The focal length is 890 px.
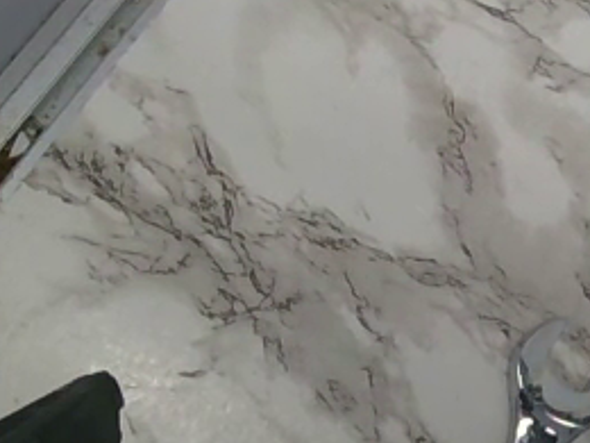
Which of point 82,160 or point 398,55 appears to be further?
point 398,55

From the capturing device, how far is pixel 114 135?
347mm

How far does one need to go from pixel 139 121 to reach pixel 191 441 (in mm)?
122

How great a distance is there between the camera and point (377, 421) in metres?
0.33

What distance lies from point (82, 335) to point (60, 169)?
0.06 m

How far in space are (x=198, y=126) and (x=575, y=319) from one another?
167 mm

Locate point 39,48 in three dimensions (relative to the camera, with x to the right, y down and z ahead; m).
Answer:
(-0.100, -0.068, 0.374)

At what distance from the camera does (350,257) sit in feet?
1.13

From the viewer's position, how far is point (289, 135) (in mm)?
356

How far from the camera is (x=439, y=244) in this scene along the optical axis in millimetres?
350

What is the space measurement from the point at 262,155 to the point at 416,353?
9.7cm

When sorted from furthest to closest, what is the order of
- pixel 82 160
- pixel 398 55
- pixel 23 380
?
pixel 398 55 → pixel 82 160 → pixel 23 380

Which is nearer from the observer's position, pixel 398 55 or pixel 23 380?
pixel 23 380

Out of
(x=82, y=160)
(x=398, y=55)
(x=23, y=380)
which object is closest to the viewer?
(x=23, y=380)

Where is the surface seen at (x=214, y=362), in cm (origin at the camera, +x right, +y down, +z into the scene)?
(-2.9, 5.1, 32.6)

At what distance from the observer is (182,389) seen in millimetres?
322

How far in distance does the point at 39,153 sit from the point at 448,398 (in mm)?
178

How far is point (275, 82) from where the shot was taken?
0.36 m

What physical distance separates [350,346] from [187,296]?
63mm

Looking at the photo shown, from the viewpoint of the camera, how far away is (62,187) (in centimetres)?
33.9

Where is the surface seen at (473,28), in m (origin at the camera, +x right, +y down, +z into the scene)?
(0.077, -0.082, 0.381)

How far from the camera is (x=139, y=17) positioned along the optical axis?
0.37 m
